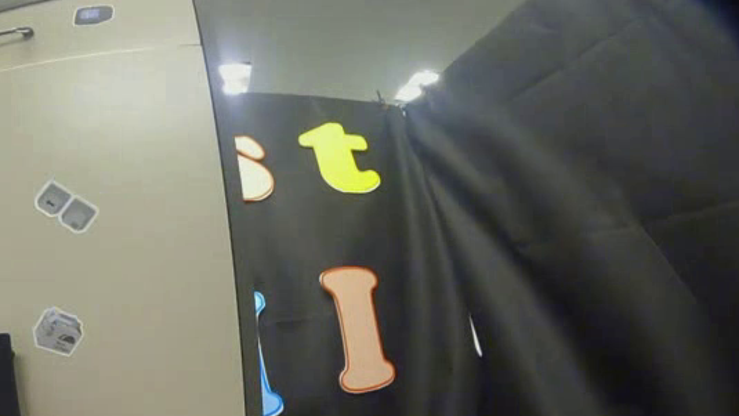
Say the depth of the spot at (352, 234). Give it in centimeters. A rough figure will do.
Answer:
105 cm
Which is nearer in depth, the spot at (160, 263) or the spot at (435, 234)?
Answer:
the spot at (160, 263)
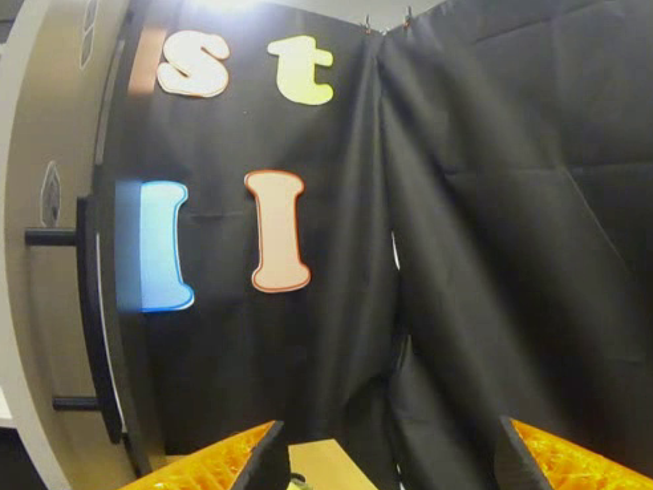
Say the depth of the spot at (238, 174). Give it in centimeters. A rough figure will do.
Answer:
91 cm
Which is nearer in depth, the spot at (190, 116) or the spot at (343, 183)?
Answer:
the spot at (190, 116)
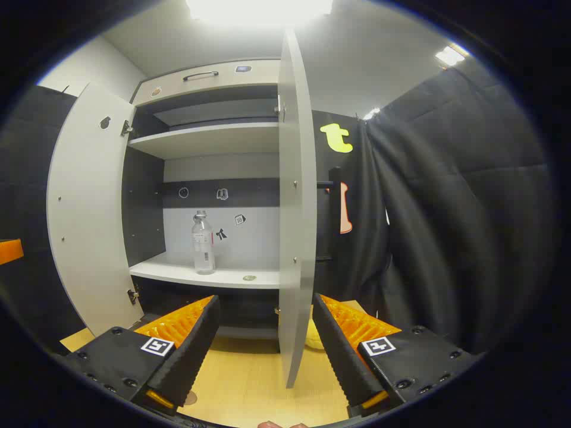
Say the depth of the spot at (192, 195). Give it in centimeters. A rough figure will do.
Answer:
66 cm
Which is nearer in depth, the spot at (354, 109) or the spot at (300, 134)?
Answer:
the spot at (300, 134)
